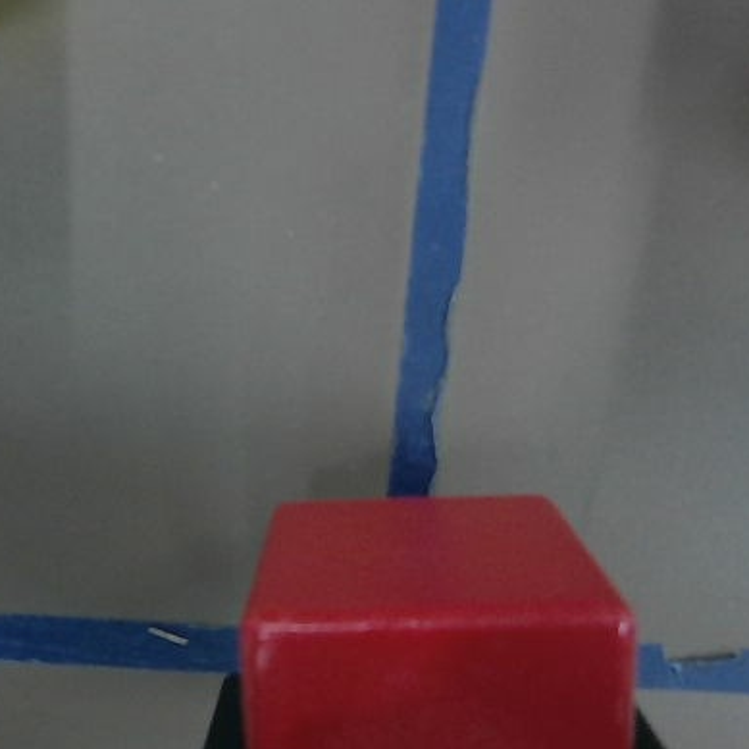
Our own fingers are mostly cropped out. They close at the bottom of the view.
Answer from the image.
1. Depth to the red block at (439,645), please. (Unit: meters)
0.114m
